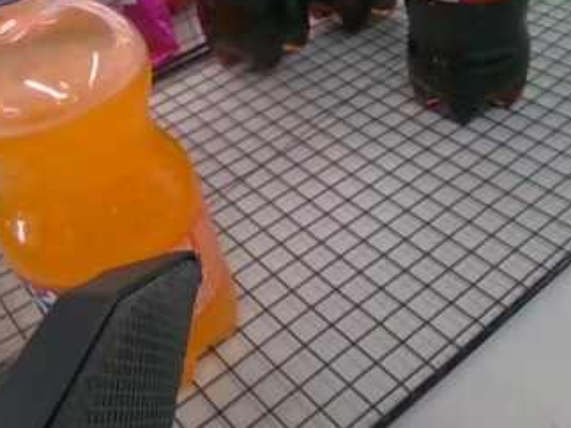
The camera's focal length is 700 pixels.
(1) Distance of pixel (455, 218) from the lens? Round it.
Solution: 29 cm
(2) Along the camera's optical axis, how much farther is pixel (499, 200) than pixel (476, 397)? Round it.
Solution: 7 cm
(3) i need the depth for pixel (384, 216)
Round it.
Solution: 30 cm
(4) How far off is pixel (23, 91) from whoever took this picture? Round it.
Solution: 18 cm
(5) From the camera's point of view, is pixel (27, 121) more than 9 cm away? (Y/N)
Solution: Y
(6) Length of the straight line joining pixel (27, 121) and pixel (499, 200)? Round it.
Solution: 19 cm
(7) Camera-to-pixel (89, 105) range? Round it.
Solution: 18 cm
